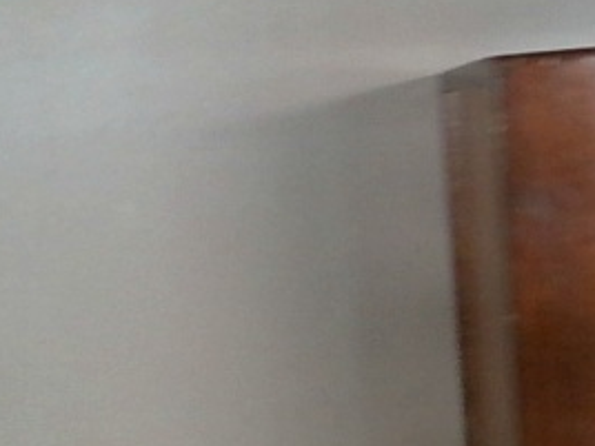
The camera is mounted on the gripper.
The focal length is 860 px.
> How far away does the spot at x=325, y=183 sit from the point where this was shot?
Close to 58.5 cm.
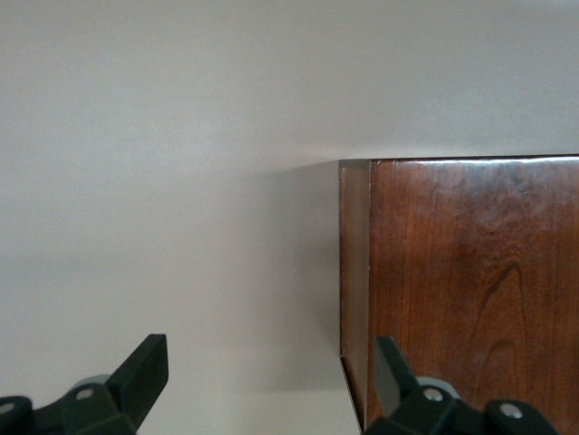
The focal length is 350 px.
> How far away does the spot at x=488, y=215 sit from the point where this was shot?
Close to 36.8 cm.
